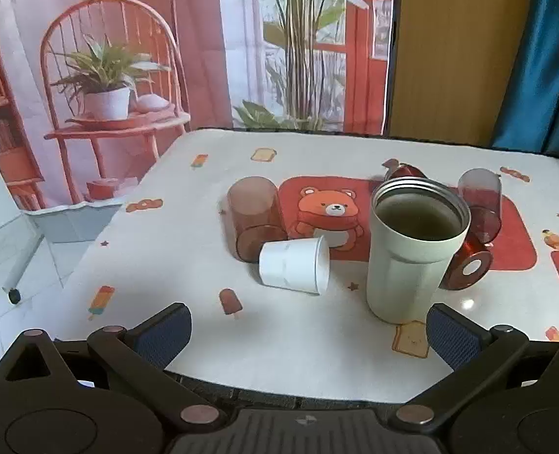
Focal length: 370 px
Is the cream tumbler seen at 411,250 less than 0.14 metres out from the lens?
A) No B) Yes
A) No
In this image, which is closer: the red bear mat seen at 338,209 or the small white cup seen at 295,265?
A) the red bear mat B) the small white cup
B) the small white cup
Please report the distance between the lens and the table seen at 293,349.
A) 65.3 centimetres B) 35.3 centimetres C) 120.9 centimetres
B) 35.3 centimetres
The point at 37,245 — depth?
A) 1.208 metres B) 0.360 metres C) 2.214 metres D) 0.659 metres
A) 1.208 metres
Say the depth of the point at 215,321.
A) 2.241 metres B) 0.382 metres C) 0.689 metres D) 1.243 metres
B) 0.382 metres
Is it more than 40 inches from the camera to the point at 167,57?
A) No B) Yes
A) No
